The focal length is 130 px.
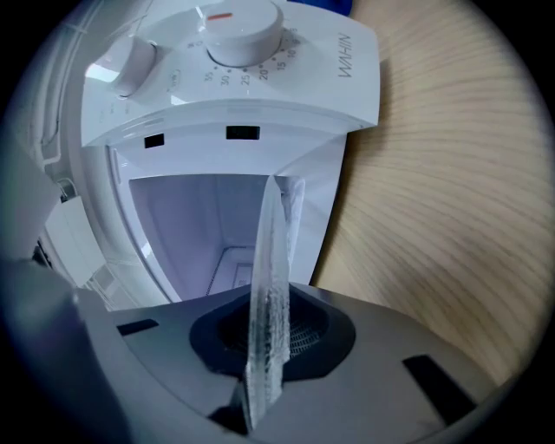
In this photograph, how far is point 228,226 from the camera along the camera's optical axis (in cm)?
41.3

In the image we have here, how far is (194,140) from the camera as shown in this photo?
8.0 cm

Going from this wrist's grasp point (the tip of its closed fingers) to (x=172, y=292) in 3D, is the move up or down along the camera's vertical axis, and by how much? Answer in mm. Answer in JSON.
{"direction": "down", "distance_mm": 65}

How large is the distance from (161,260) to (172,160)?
5.33 inches

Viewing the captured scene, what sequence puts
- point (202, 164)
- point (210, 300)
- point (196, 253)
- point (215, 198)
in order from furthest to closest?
point (215, 198) > point (196, 253) > point (202, 164) > point (210, 300)

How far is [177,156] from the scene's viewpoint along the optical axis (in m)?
0.084

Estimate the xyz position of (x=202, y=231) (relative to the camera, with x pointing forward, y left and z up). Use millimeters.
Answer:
(288, 179, -27)

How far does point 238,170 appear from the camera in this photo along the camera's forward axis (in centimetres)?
9.7

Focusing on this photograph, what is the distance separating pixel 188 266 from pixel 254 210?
238mm

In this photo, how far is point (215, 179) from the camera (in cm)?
32.5

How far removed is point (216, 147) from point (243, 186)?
273mm

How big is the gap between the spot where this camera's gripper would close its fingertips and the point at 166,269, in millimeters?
156

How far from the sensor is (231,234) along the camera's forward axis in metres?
0.428

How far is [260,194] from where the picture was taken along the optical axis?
0.371 metres

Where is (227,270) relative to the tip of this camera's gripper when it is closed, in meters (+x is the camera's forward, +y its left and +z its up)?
(0.267, 0.146, -0.102)

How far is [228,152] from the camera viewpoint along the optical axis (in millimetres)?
89

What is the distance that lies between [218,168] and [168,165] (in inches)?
1.75

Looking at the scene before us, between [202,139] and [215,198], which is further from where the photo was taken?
[215,198]

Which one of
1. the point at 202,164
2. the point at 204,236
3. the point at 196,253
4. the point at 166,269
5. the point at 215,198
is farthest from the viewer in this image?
the point at 215,198

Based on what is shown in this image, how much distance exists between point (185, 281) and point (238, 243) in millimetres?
257

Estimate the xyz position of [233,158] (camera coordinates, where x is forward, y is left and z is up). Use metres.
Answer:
(0.092, 0.033, 0.047)

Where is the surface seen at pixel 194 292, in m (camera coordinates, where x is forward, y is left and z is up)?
(0.222, 0.169, -0.149)

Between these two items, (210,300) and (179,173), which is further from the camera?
(179,173)

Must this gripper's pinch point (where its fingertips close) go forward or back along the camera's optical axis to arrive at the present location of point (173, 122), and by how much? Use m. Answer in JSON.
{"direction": "back", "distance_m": 0.040}

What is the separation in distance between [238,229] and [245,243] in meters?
0.060

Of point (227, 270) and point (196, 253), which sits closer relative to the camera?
point (196, 253)

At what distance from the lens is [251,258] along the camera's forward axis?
43.1 cm
